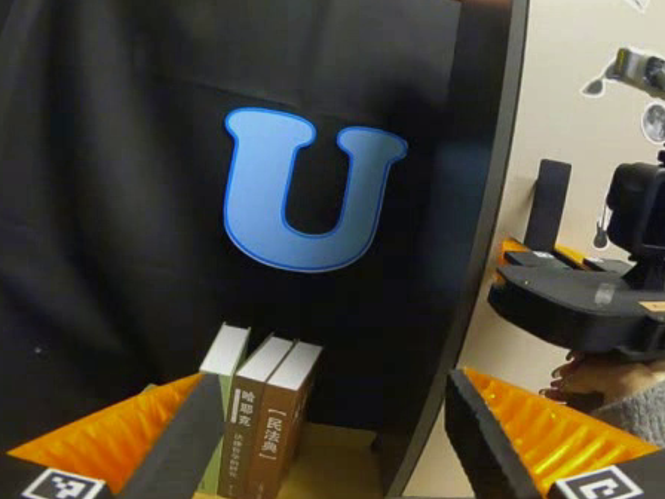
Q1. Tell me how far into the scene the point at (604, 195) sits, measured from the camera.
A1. 42.5 centimetres

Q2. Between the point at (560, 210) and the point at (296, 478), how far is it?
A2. 58.5 centimetres

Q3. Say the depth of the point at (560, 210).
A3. 39.7 centimetres

